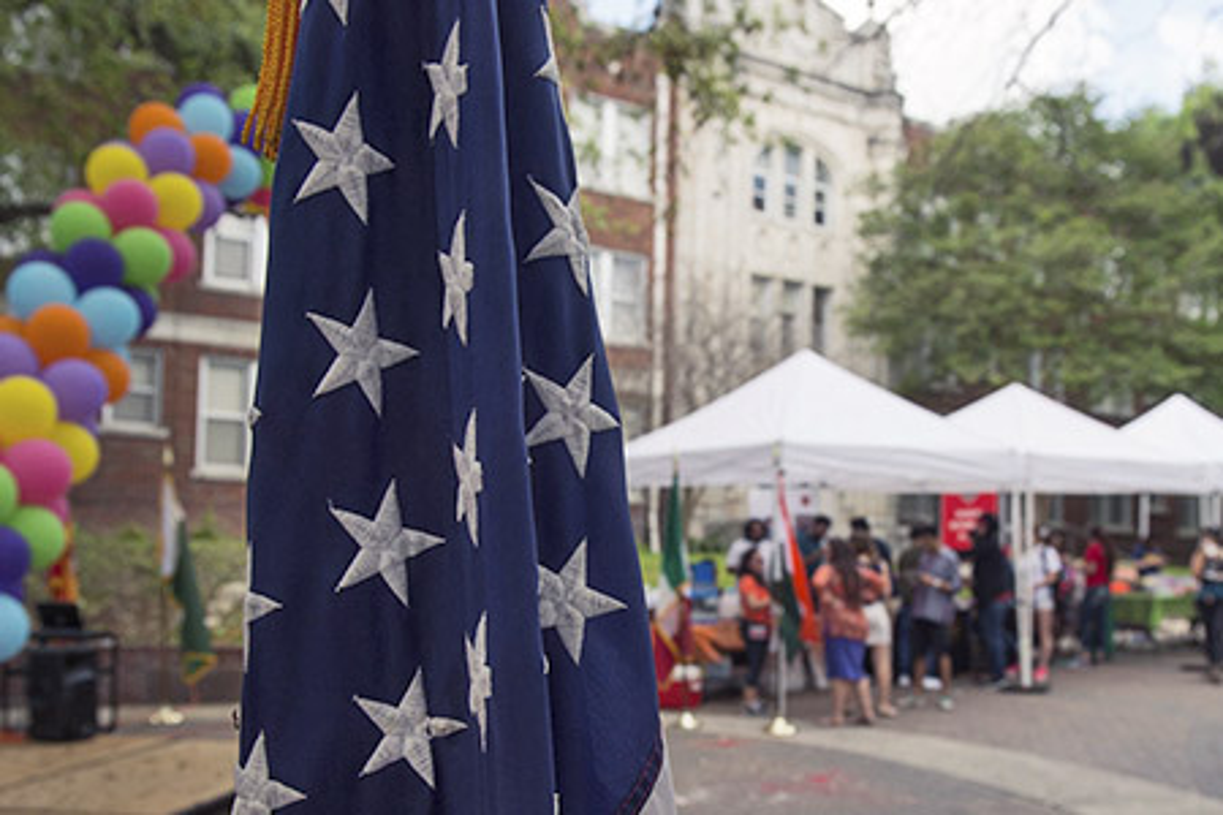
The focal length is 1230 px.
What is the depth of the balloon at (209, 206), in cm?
925.4
